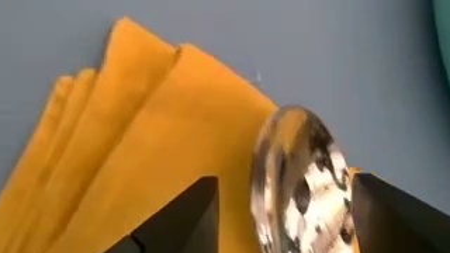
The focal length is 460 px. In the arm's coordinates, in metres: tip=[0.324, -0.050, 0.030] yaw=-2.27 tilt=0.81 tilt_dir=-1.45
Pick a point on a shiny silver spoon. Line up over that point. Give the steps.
Shiny silver spoon: pixel (300, 169)
Where the gripper would land: (262, 190)
Gap right in the image ≈ 0.011 m
Gap up in the image ≈ 0.005 m
Image right, in the arm's axes = (cos(yaw), sin(yaw)) = (cos(-2.27), sin(-2.27)) = (-0.644, -0.765)
Image up, in the arm's axes = (-sin(yaw), cos(yaw)) = (0.765, -0.644)
Move = gap right · image right + gap up · image up = 0.011 · (-0.644, -0.765) + 0.005 · (0.765, -0.644) = (-0.003, -0.012) m
Target = tip + move = (0.324, -0.050) + (-0.003, -0.012) = (0.321, -0.062) m
Length of the move = √((-0.003)² + (-0.012)²) = 0.012 m
Lined up before the move (within 0.02 m)? 0.012 < 0.02, so yes
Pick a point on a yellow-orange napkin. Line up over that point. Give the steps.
Yellow-orange napkin: pixel (149, 121)
Where the gripper would land: (262, 190)
Gap right in the image ≈ -0.026 m
Gap up in the image ≈ 0.017 m
Image right, in the arm's axes = (cos(yaw), sin(yaw)) = (cos(-2.27), sin(-2.27)) = (-0.644, -0.765)
Image up, in the arm's axes = (-sin(yaw), cos(yaw)) = (0.765, -0.644)
Move = gap right · image right + gap up · image up = -0.026 · (-0.644, -0.765) + 0.017 · (0.765, -0.644) = (0.030, 0.009) m
Target = tip + move = (0.324, -0.050) + (0.030, 0.009) = (0.354, -0.041) m
Length of the move = √(0.030² + 0.009²) = 0.031 m
Lined up before the move (within 0.02 m)? 0.031 ≥ 0.02, so no
